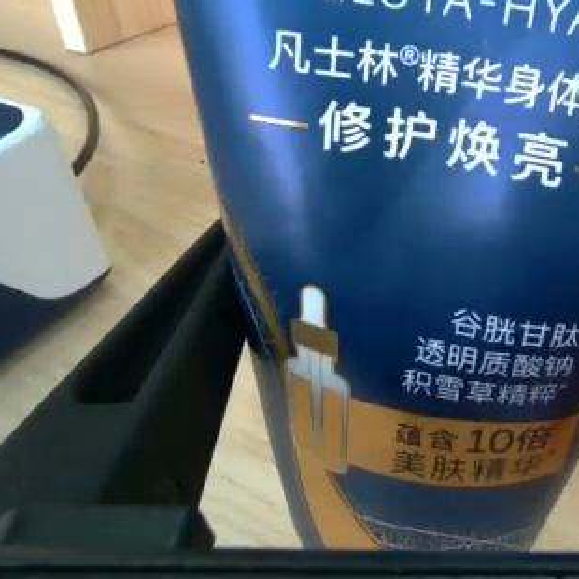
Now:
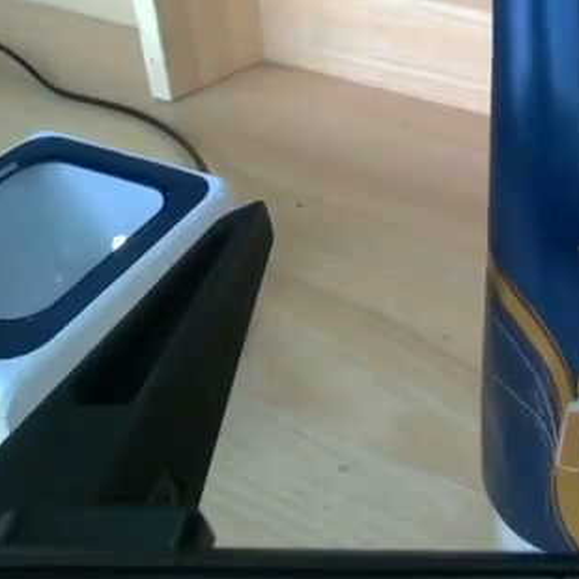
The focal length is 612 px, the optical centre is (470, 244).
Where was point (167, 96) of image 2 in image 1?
[81, 47]
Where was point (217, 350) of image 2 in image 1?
on the gripper
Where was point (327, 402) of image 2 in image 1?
hidden
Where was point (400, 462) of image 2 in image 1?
[246, 455]
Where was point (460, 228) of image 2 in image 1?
hidden
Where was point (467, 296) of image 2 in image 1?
hidden
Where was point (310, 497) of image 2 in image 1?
hidden
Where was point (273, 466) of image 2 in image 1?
hidden
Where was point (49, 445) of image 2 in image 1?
on the gripper
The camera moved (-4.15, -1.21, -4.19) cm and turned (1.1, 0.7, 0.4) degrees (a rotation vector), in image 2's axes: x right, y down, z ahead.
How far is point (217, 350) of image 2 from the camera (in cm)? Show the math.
In image 1: it moves with the camera, so can't triangulate
Depth by eye ≈ 9.4 cm
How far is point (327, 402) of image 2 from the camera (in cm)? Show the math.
In image 1: hidden, so can't triangulate
Depth by eye ≈ 23.3 cm
